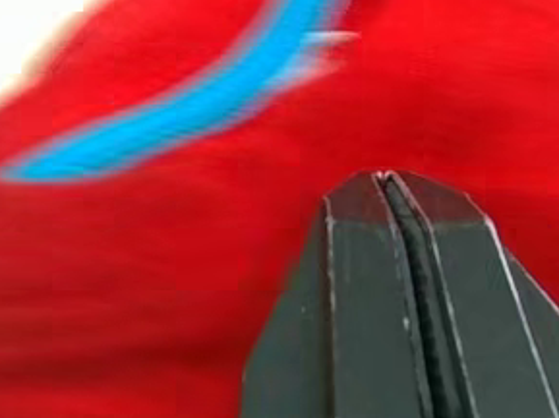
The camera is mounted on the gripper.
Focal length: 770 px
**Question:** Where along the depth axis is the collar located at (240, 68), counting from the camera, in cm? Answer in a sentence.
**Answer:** The collar located at (240, 68) lies at roughly 13.0 cm from the camera.

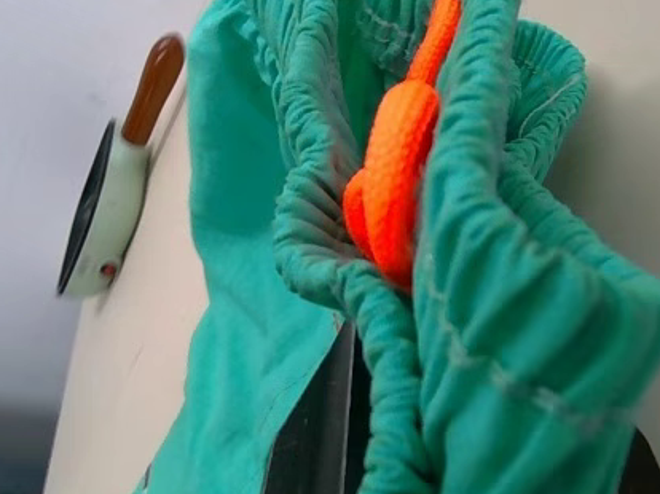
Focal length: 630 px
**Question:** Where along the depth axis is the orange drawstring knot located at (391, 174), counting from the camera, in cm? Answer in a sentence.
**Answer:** The orange drawstring knot located at (391, 174) lies at roughly 6.2 cm from the camera.

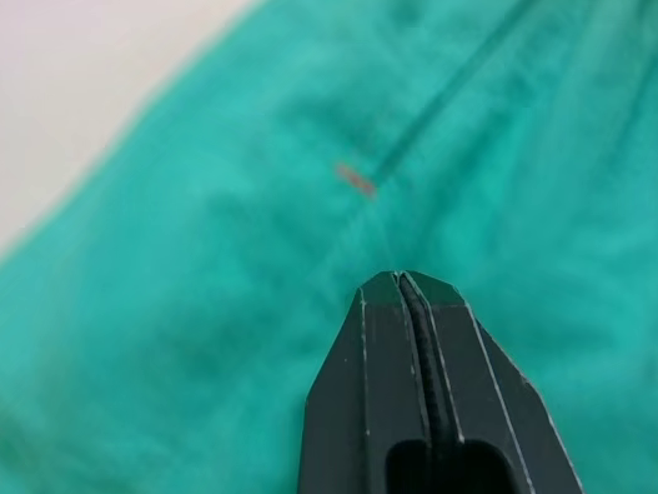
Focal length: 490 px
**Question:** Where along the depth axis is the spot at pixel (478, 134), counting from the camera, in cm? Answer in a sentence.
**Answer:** The spot at pixel (478, 134) lies at roughly 10.9 cm from the camera.

